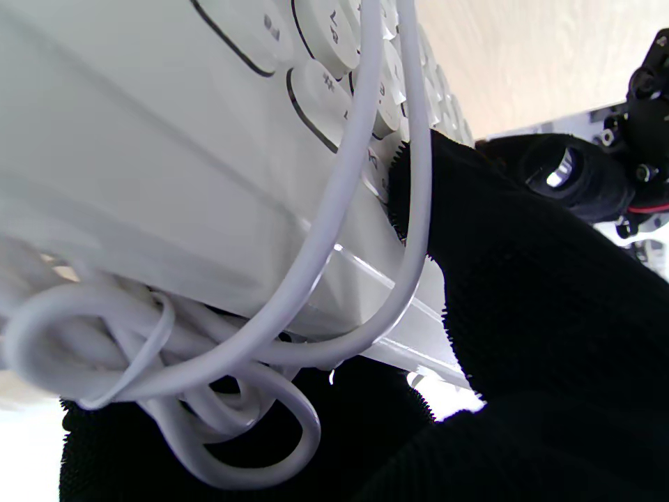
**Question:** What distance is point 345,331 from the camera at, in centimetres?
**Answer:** Approximately 8.7 centimetres

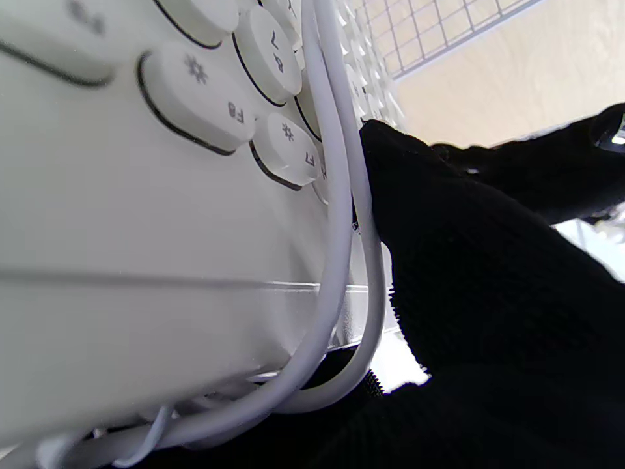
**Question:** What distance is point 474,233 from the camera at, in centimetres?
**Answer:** Approximately 6.6 centimetres

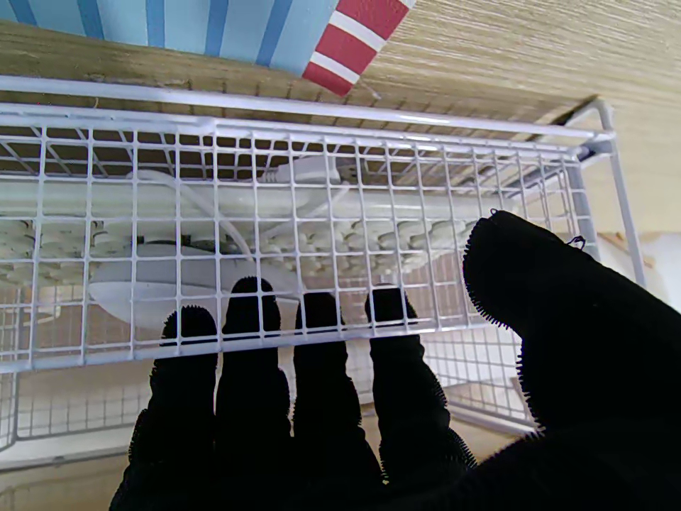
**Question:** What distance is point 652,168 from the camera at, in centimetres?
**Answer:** Approximately 29.4 centimetres

